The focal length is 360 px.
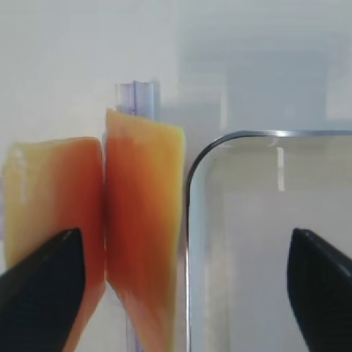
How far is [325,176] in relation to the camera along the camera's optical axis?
193 mm

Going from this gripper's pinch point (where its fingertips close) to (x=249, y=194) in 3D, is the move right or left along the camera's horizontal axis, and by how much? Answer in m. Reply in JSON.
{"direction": "right", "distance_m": 0.037}

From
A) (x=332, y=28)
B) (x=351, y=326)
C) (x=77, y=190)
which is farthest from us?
(x=332, y=28)

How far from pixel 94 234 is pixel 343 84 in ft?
0.47

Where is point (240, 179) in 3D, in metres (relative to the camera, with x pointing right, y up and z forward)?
(0.035, -0.002, 0.195)

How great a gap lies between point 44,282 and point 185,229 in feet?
0.38

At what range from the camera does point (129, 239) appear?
5.88 inches

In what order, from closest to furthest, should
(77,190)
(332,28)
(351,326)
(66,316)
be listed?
(351,326), (66,316), (77,190), (332,28)

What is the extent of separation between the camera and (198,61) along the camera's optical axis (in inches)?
7.18

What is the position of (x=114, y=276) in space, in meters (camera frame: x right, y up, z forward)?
(-0.028, -0.046, 0.169)

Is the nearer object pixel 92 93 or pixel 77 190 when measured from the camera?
pixel 77 190

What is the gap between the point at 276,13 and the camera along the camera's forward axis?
176 mm

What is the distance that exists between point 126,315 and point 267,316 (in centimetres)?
8.1

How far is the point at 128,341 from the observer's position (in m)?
0.22

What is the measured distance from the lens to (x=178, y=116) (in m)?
0.19

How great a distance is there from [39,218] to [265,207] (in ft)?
0.42

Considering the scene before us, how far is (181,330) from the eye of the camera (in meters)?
0.21

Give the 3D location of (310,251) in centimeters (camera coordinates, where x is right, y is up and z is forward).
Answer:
(3.7, -2.1, 10.0)

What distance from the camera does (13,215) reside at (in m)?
0.10

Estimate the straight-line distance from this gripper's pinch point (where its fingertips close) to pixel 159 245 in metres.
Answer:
0.009

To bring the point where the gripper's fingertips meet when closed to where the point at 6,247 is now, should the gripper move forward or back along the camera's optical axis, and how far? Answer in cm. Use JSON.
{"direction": "back", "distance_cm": 2.0}

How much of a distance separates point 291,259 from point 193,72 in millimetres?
109

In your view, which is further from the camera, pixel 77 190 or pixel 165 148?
pixel 77 190

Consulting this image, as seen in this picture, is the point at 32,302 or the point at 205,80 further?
the point at 205,80

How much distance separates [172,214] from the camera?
0.383 feet

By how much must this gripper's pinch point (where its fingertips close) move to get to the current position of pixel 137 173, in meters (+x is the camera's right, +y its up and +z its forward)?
(-0.018, 0.023, 0.016)

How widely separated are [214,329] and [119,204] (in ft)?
0.34
